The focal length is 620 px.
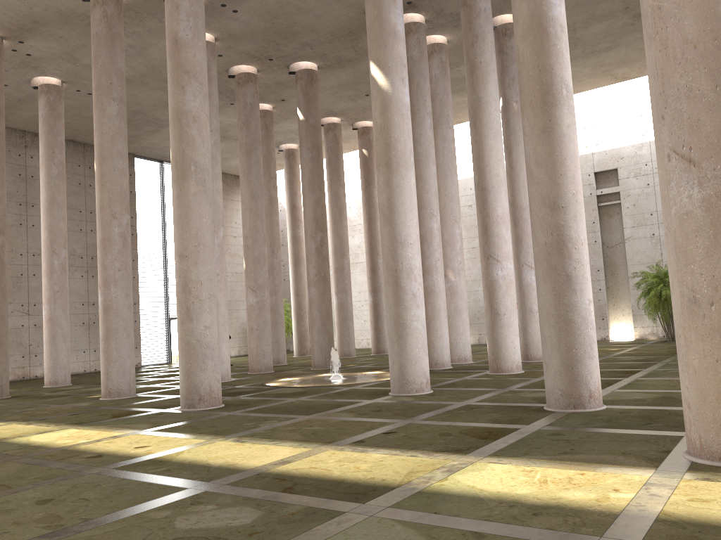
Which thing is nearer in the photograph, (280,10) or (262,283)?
(280,10)

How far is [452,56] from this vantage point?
71.5ft

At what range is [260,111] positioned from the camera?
994 inches

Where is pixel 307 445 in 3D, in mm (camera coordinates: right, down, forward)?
(-656, 2168, 7705)

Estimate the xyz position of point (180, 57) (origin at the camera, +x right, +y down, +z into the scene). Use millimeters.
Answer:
(-3599, -4261, 12491)

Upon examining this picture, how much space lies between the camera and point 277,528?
4595 millimetres

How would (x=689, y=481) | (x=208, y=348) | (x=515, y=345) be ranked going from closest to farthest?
1. (x=689, y=481)
2. (x=208, y=348)
3. (x=515, y=345)

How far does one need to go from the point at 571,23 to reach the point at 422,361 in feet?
44.1

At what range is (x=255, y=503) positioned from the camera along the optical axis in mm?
5278

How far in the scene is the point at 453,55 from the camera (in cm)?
2167

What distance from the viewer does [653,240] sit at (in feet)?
85.0

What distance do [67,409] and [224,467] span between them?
8345mm

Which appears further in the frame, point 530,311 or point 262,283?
point 262,283

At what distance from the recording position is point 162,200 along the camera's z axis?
32.3 meters

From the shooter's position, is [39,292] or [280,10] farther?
[39,292]

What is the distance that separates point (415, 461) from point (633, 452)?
2182 mm

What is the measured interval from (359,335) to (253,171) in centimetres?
1525

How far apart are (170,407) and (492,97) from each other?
416 inches

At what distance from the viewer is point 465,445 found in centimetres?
710

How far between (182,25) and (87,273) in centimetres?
1870

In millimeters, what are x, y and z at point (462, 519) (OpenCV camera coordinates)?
(741, 1811, 4517)

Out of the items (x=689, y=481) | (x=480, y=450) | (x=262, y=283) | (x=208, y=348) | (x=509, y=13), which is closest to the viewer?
(x=689, y=481)

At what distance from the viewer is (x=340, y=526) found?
455 cm
